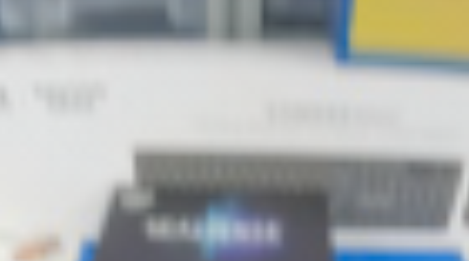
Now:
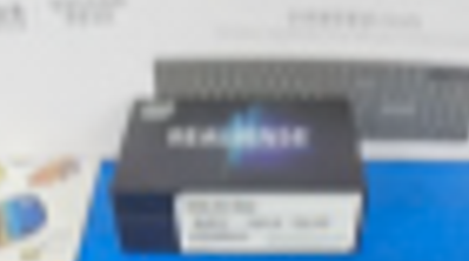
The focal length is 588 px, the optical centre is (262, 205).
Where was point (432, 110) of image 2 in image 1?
[410, 201]
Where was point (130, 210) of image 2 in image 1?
out of view
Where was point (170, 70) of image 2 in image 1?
[150, 159]
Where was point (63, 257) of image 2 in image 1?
out of view
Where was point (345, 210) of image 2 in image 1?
out of view
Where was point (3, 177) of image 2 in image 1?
out of view
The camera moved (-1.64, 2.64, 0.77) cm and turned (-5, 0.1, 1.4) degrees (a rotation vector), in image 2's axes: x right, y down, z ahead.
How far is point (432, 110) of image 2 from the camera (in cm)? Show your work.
In image 1: (410, 201)
Lens distortion: too large to triangulate
Estimated depth ≈ 40.0 cm
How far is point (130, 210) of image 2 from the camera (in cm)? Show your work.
In image 1: out of view, so can't triangulate
Estimated depth ≈ 33.5 cm
